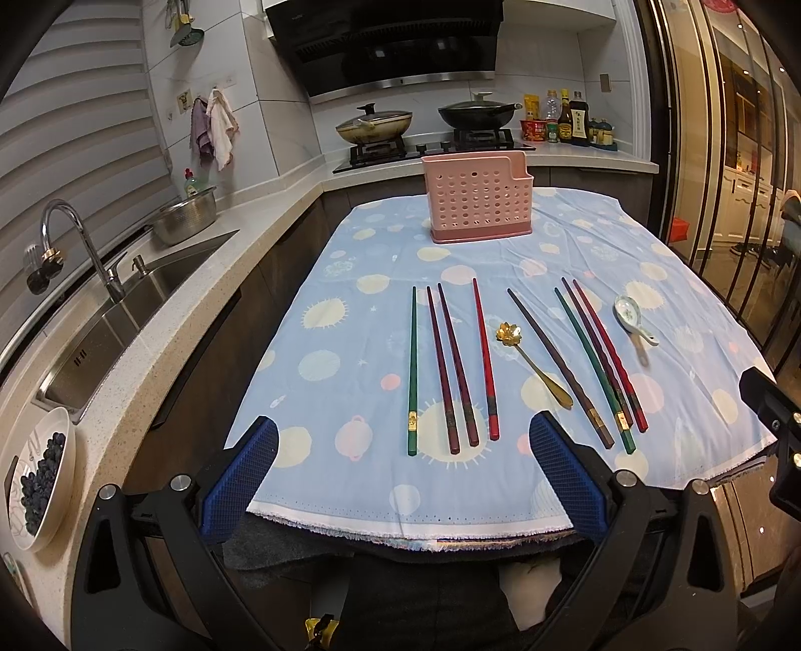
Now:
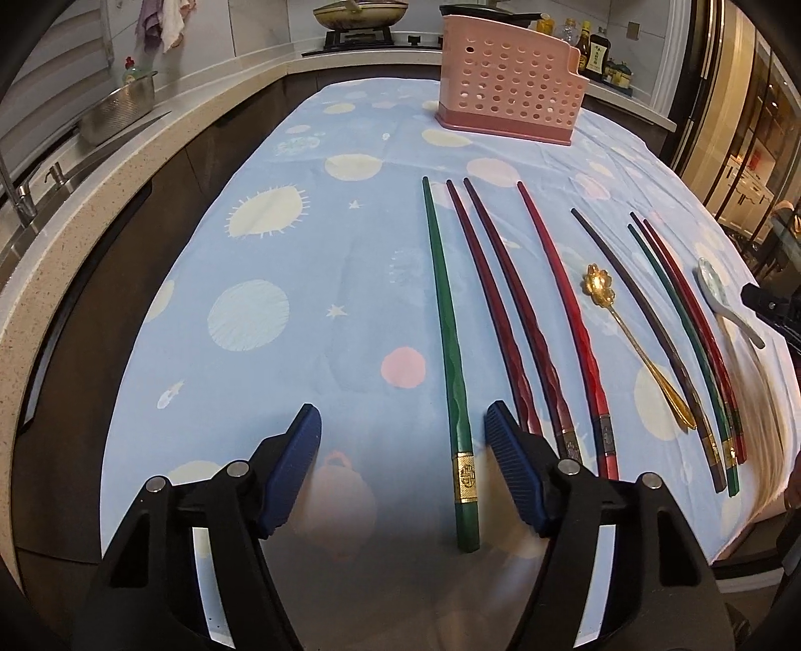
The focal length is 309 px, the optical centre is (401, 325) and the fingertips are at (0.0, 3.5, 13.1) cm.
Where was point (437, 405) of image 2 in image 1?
[404, 395]
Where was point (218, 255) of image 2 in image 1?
[300, 337]
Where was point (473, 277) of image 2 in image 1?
[431, 341]
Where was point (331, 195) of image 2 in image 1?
[360, 303]
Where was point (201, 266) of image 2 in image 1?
[290, 343]
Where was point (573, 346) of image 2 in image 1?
[483, 367]
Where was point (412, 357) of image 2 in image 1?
[394, 378]
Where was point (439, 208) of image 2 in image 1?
[419, 306]
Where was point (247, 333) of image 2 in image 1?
[318, 373]
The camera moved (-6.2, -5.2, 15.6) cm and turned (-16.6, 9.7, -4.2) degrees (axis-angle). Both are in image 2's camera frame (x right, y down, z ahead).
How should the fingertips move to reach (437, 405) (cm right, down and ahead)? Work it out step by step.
In image 1: (404, 395)
Lens distortion: small
With the camera's turn undone = (404, 395) rotated by (16.6, -9.7, 4.2) degrees = (350, 303)
Disparity in y = 303 - 405 = -102 px
Pixels from centre = 303 - 325 = -22 px
Depth = (focal length * move down - pixels from centre * move ahead) / disparity = (309 * (-5.2) - (-22) * 15.6) / (-102) = (-1606.8 - (-343.2)) / (-102) = -1263.6 / (-102) = 12.4 cm
Right of the camera = (x - centre x) * depth / focal length = (437 - 401) * 12.4 / 309 = 1.4 cm
Down from the camera = (y - centre y) * depth / focal length = (405 - 325) * 12.4 / 309 = 3.2 cm
Offset = (right, down, depth) - fingertips = (1.4, 3.2, 12.4) - (0.0, 3.5, 13.1) = (1.4, -0.3, -0.7) cm
Would the fingertips close on that exact spot? yes
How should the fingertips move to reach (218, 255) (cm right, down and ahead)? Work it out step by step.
In image 1: (300, 337)
Lens distortion: too large to triangulate
Depth by eye ~ 17.8 cm
Right of the camera ~ -12.4 cm
Down from the camera ~ -4.7 cm
Offset = (right, down, depth) - fingertips = (-12.4, -4.7, 17.8) - (0.0, 3.5, 13.1) = (-12.4, -8.2, 4.7) cm
Would the fingertips close on that exact spot? no
